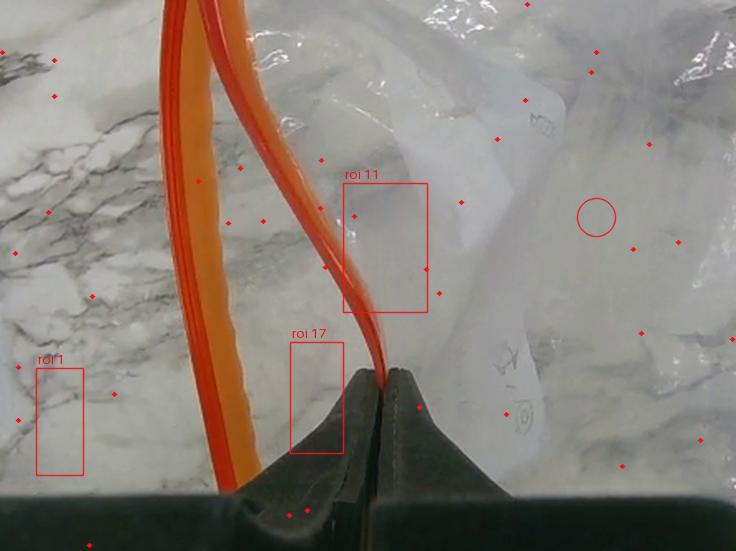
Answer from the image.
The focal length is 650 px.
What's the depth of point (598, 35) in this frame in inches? 12.3
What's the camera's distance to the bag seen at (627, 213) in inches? 11.9
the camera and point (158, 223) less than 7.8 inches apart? no
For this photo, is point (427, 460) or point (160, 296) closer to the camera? point (427, 460)
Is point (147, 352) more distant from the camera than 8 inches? yes
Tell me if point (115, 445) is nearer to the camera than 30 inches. yes
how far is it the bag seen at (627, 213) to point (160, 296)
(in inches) 9.1
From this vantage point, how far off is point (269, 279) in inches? 12.8
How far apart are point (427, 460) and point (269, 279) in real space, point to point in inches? 9.5
